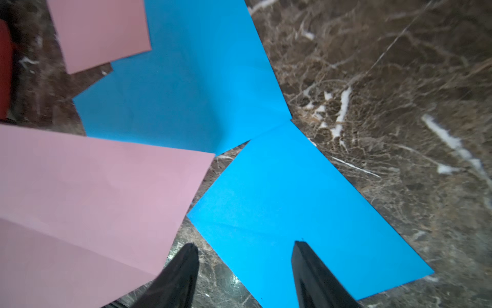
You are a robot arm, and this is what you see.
(1) Is the straight-line separation between the pink paper near 101,28 and the gripper's fingertips at most 15 centimeters? True or false?
Solution: False.
(2) Which way must the blue paper near 280,197 move, left or right in the image, to line up with the gripper?
Solution: left
(3) Please state whether the pink paper near 101,28 is down or up from the blue paper near 280,197 in the image frame.
Solution: up
